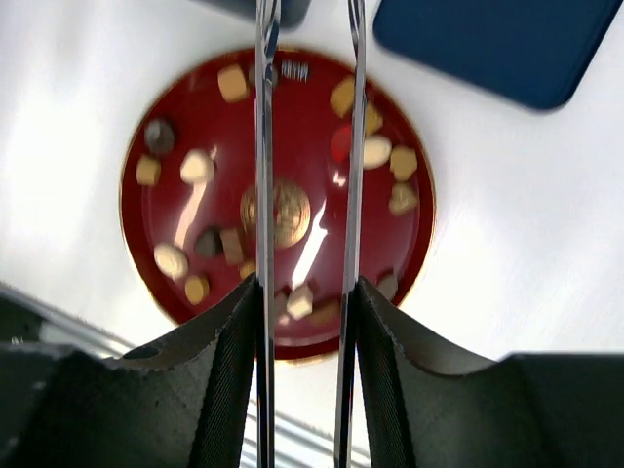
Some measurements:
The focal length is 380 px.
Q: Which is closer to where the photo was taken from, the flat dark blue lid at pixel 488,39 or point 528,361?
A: The closer one is point 528,361.
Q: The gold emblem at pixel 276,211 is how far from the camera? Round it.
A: I'd estimate 38 cm.
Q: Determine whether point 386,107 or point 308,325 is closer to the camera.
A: That's point 386,107.
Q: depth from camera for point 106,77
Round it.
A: 38 cm or so.
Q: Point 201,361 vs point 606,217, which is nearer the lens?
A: I'd say point 201,361.
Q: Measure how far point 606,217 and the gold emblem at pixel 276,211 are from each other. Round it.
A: ~31 cm
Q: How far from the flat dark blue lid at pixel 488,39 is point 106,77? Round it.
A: approx 37 cm
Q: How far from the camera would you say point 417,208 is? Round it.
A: 36 cm, roughly.
